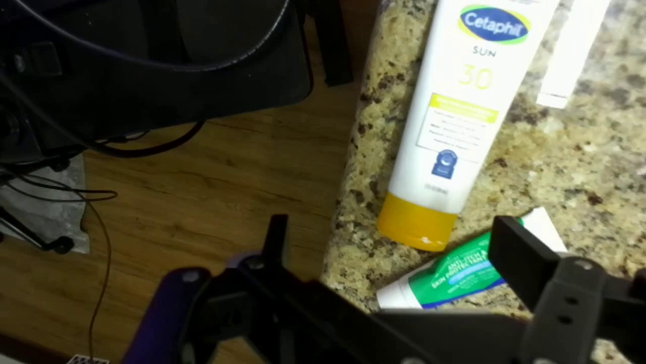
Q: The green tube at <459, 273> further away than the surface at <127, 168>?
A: nope
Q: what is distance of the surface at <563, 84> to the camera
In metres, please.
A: 0.206
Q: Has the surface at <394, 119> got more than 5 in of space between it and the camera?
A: yep
